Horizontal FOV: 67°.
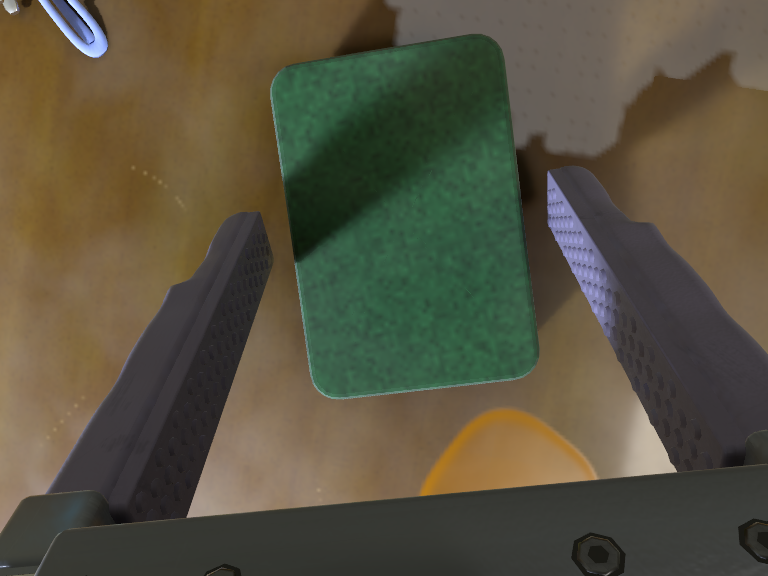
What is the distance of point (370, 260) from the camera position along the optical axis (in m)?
0.16

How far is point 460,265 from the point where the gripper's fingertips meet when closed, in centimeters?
2.3

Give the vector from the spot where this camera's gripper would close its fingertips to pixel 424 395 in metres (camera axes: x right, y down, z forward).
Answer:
(0.008, 0.057, 0.027)

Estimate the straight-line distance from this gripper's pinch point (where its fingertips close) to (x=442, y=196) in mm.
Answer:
14

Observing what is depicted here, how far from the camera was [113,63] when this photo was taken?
19.5cm

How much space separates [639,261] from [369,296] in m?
0.07

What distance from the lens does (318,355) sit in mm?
163

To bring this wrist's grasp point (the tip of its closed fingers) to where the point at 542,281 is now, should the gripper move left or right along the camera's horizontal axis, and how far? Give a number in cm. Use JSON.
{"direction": "right", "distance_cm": 4.6}

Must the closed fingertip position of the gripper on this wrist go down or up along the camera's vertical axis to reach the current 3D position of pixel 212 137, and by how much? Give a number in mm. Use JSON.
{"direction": "up", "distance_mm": 30}

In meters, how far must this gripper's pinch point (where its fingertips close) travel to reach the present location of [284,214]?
0.05

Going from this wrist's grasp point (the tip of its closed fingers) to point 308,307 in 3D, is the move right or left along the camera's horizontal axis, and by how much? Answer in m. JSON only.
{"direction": "left", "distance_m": 0.027}

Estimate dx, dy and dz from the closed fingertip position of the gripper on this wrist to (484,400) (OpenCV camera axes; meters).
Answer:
(0.028, 0.058, 0.025)

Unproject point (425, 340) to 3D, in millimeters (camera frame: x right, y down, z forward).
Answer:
(12, 15, 160)

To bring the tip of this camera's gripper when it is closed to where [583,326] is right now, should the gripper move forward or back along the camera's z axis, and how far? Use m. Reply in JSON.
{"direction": "forward", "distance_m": 0.021}

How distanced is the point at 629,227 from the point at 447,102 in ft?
0.20

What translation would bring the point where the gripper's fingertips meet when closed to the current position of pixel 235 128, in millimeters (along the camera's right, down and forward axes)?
(-55, -33, 26)

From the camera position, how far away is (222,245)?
0.488 ft

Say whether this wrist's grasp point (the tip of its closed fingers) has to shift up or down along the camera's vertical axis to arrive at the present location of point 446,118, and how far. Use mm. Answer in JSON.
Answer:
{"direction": "up", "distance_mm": 25}

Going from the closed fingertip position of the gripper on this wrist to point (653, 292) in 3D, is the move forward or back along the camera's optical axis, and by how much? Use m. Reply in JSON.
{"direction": "back", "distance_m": 0.064}
